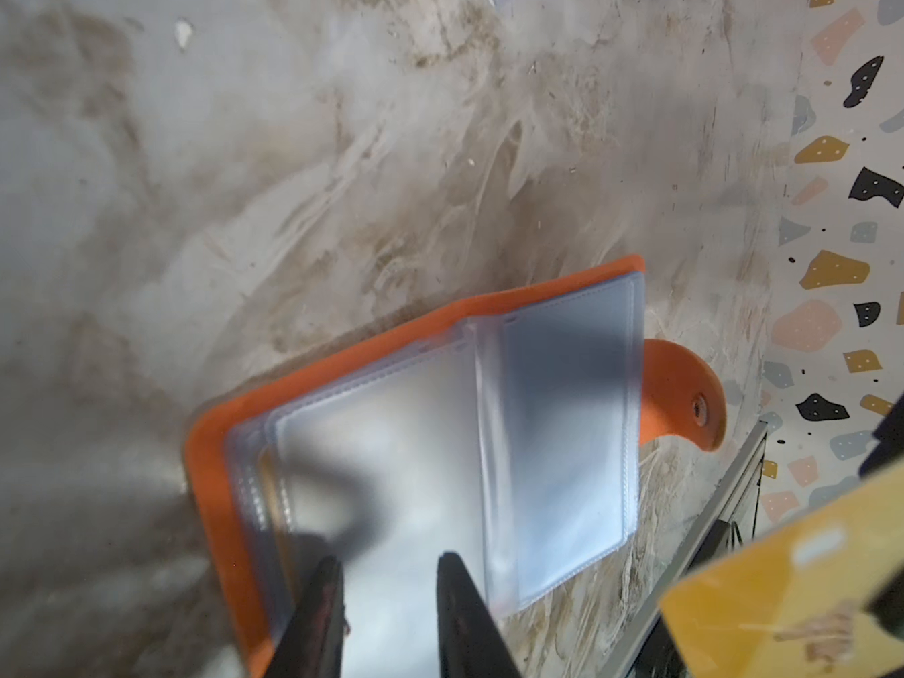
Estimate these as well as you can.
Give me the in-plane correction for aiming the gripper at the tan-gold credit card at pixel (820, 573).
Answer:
0.075 meters to the right / 0.017 meters up.
